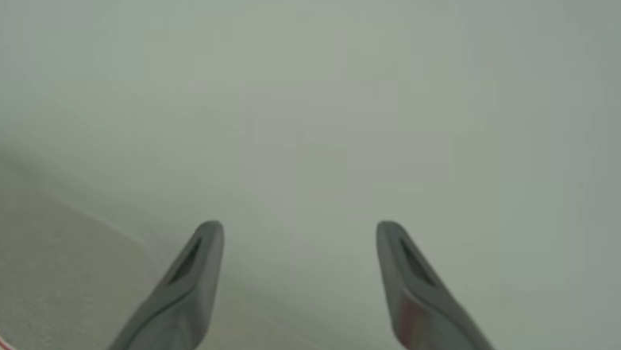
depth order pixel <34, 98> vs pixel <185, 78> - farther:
pixel <34, 98>
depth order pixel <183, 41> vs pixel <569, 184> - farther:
pixel <183, 41>
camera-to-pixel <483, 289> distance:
0.487 m
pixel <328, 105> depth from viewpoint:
0.486 m
